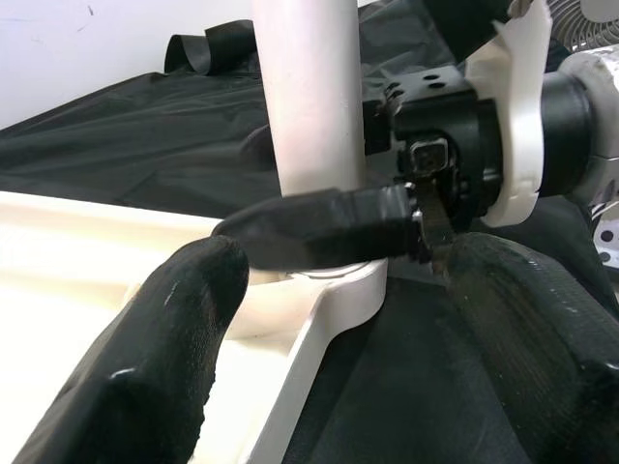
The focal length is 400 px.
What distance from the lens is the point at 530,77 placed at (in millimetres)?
114

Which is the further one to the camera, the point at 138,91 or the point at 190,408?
the point at 138,91

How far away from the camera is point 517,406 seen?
0.070 meters

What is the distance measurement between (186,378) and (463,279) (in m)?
0.060

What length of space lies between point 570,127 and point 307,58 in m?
0.089

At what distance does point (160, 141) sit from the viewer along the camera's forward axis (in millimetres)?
386

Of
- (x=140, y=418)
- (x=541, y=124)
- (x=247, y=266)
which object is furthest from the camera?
(x=541, y=124)

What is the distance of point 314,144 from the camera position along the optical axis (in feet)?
0.439

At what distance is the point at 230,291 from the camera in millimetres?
92

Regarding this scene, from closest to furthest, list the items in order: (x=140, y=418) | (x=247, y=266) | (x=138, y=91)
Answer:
(x=140, y=418), (x=247, y=266), (x=138, y=91)

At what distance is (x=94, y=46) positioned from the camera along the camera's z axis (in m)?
0.543

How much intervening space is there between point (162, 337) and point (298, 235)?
2.58 inches

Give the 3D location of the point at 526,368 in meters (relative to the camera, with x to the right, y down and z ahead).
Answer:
(0.037, 0.024, 0.067)

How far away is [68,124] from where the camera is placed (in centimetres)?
43.9

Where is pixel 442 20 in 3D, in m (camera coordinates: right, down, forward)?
(0.035, -0.057, 0.107)

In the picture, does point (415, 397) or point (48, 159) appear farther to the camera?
point (48, 159)

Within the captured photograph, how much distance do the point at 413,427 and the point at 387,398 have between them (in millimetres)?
15

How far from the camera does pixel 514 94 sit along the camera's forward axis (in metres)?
0.117

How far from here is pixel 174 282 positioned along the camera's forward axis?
0.229ft

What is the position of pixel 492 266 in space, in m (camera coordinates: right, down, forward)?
(0.035, 0.007, 0.076)

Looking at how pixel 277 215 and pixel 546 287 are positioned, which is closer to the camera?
pixel 546 287

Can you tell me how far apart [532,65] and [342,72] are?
55 millimetres

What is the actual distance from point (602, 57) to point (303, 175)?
0.357 ft
